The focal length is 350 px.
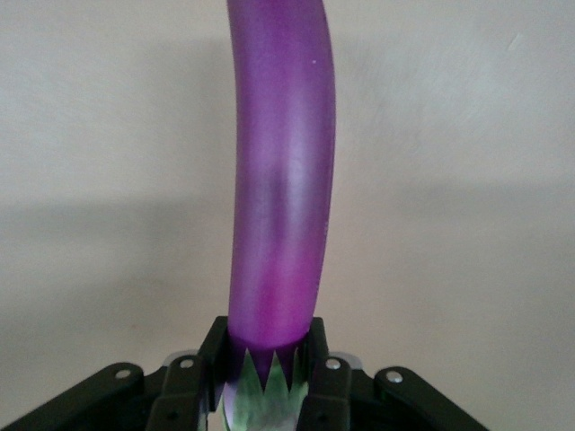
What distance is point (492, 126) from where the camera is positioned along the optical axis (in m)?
0.281

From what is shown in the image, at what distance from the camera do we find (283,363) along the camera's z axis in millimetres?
133

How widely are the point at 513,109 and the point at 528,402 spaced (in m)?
0.281

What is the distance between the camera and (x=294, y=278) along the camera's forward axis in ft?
0.416

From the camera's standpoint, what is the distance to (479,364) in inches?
12.89

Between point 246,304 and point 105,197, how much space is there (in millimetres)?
203

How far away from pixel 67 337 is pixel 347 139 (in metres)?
0.291

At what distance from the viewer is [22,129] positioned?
263 mm

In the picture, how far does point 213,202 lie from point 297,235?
0.172m

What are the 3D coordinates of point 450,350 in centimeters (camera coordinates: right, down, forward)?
(15.0, 12.3, 32.3)

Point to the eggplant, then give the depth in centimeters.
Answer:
[282,179], 11.8 centimeters

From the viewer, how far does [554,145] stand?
288 mm

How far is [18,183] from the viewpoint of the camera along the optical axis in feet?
0.888

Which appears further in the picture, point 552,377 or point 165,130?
point 552,377

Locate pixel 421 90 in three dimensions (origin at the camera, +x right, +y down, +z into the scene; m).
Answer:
(0.103, -0.102, 0.272)

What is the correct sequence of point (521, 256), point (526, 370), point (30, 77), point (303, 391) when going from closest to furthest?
point (303, 391) → point (30, 77) → point (521, 256) → point (526, 370)

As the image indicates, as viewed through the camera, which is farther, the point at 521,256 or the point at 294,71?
the point at 521,256

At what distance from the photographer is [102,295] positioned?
29.3 cm
